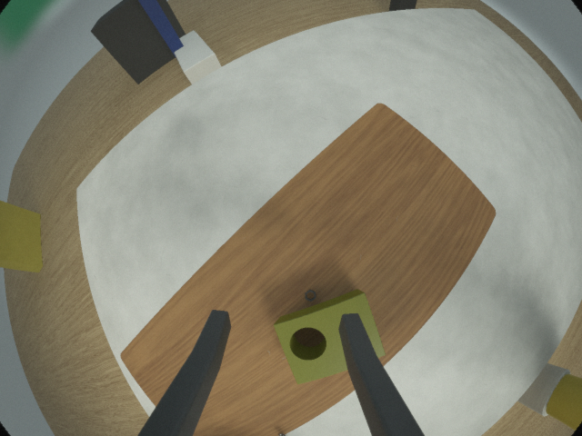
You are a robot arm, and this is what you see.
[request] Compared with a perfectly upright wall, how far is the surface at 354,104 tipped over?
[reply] About 90 deg
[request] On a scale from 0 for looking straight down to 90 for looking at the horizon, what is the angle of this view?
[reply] About 15 deg
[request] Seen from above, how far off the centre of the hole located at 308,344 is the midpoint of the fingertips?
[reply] About 32 millimeters
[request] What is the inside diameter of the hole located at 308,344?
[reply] About 29 millimeters
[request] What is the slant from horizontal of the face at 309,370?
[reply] About 0 deg
